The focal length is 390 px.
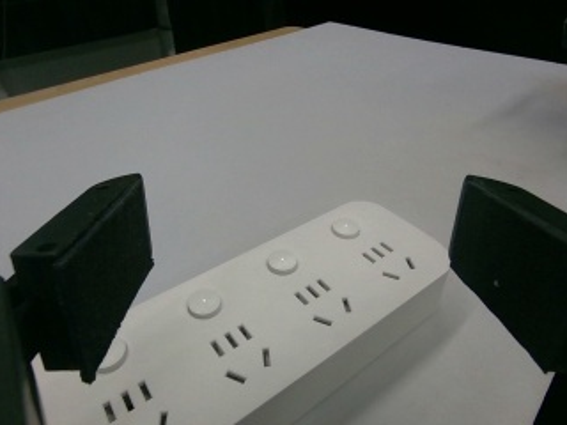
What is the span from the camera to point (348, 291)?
0.172 meters

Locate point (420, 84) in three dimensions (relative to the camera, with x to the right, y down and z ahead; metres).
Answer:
(0.167, -0.157, 0.473)

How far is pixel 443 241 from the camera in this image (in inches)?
9.61

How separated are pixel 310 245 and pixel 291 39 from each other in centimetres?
55.6

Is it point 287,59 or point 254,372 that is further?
point 287,59

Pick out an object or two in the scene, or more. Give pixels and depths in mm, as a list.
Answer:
- power strip (287, 300): 169 mm

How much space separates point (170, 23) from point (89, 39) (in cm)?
38.4

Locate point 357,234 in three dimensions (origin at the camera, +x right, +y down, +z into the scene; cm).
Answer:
(3.8, 1.2, 20.2)

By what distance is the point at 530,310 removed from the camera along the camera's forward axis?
0.079 m

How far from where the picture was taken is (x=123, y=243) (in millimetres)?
89

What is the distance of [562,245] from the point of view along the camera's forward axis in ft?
0.232

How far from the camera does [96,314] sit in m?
0.078

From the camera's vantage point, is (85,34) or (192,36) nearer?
(85,34)

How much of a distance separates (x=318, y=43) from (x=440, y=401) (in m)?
0.597

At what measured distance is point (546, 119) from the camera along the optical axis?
1.269 feet

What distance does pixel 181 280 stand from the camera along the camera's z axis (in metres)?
0.218

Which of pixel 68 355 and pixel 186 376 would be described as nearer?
pixel 68 355

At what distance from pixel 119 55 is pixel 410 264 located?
1.836 metres
